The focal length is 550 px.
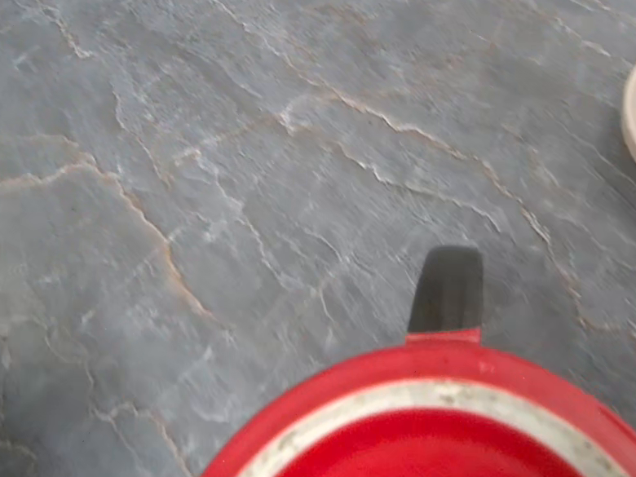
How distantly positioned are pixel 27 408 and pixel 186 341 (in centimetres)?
5.1

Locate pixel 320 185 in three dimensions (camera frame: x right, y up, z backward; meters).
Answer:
(0.003, 0.019, -0.212)

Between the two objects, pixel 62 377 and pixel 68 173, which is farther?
pixel 68 173

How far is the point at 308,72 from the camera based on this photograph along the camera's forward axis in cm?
23.4

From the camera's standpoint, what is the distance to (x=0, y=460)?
19.4 centimetres

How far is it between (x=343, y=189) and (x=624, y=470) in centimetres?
15.3

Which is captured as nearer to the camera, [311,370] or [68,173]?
[311,370]

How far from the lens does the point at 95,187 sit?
22.8 centimetres

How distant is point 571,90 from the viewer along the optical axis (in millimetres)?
210

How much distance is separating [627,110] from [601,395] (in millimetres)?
97

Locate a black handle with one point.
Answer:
(447, 284)

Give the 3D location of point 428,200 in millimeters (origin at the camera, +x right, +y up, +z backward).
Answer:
(43, 14, -202)

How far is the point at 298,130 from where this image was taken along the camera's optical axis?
0.733 ft

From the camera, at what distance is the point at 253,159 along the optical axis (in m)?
0.221

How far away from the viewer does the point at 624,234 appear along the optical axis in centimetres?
18.3

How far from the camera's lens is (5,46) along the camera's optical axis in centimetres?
26.3

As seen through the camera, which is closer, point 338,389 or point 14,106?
point 338,389

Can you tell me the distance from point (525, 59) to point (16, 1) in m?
0.222
